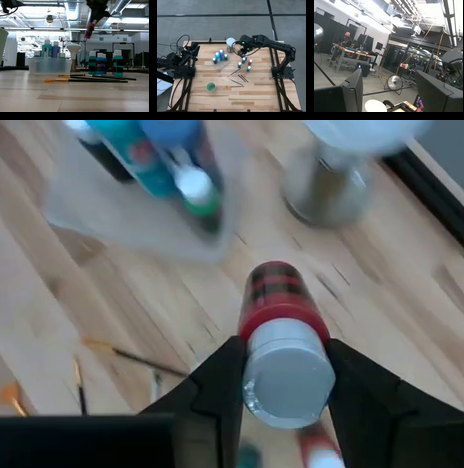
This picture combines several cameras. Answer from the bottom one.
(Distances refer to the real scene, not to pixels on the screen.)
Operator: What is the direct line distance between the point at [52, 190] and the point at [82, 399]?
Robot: Approximately 25 cm.
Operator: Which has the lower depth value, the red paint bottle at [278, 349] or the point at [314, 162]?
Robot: The red paint bottle at [278, 349], by the look of it.
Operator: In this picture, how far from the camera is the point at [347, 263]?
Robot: The camera is 36 cm from the point at [347, 263].
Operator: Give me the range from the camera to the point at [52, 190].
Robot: It's roughly 41 cm from the lens.
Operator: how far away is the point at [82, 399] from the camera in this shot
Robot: Roughly 37 cm from the viewpoint.
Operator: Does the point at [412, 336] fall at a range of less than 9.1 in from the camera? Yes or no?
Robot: no
